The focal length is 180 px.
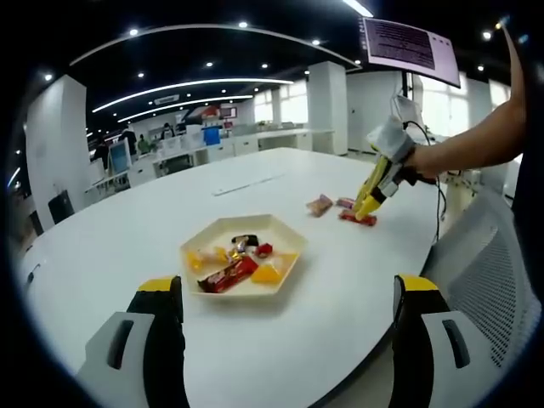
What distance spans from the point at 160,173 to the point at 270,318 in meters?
2.836

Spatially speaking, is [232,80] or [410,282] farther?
[232,80]

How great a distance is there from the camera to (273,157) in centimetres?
108.7

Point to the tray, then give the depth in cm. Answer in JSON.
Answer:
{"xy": [285, 234], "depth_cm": 33.3}

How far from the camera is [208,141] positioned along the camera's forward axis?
93.16 inches

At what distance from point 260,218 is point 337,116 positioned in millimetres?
4538

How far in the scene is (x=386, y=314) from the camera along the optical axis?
0.573 feet

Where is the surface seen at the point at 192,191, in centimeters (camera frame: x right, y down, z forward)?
(-35.3, -4.3, 63.3)

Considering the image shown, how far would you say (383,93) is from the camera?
3533mm

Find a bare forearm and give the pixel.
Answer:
(476, 140)

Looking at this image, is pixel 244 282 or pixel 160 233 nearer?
pixel 244 282

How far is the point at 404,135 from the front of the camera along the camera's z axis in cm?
25.7

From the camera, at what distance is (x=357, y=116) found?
444.2cm

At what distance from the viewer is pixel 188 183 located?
0.747m

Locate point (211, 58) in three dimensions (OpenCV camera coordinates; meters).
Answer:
(-1.753, -3.501, 3.025)

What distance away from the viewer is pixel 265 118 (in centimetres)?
608.0

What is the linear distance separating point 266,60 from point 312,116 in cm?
205.5

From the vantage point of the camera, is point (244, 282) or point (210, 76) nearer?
point (244, 282)

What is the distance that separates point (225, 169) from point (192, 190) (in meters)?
0.291
